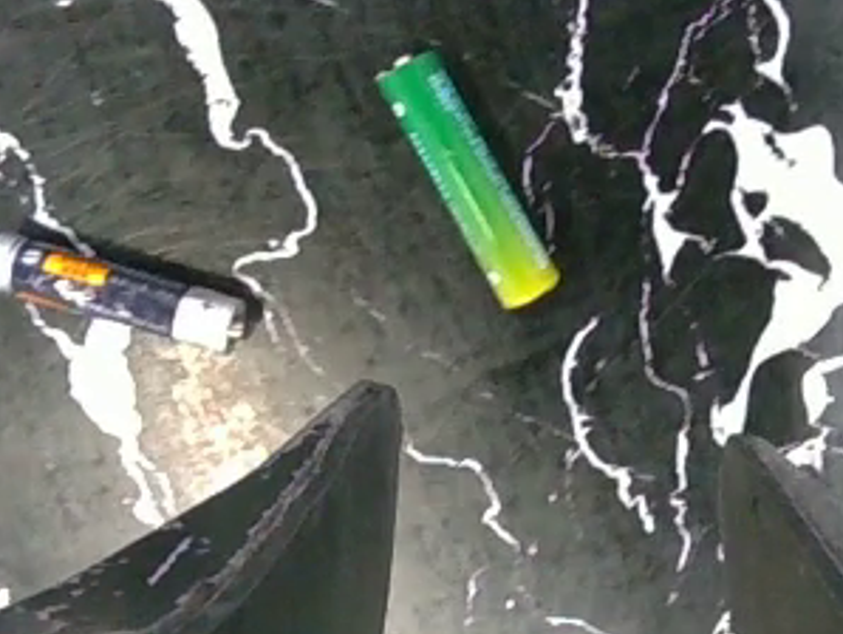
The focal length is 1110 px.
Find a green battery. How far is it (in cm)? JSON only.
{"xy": [420, 89], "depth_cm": 17.5}
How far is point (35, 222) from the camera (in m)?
0.19
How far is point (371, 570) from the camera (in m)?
0.14
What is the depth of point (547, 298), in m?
0.19
